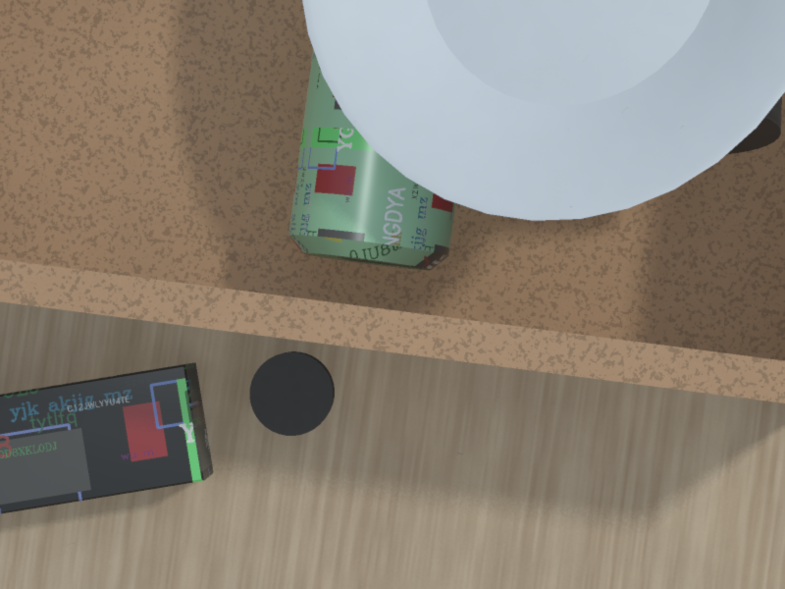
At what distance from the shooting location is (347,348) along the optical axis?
66.3 cm

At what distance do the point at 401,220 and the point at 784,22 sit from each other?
155 mm

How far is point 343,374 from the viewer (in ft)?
2.174

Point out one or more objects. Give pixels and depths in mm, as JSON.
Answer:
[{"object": "cap", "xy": [291, 393], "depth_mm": 644}]

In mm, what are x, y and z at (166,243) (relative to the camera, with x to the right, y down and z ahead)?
(-90, -20, 660)

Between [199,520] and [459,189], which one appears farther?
[199,520]

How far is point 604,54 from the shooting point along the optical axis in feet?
1.837

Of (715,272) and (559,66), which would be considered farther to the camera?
(715,272)

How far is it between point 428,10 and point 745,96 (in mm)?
120

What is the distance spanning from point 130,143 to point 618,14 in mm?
211

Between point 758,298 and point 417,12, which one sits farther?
point 758,298

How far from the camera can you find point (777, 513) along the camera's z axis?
66.2 cm

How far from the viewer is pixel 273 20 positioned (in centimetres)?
66.2

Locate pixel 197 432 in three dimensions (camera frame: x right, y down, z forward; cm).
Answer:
(-7.4, 5.3, 63.2)

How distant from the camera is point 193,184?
0.661 metres

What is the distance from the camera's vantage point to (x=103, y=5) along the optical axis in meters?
0.662

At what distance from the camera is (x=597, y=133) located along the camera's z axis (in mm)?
555

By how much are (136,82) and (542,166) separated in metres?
0.189
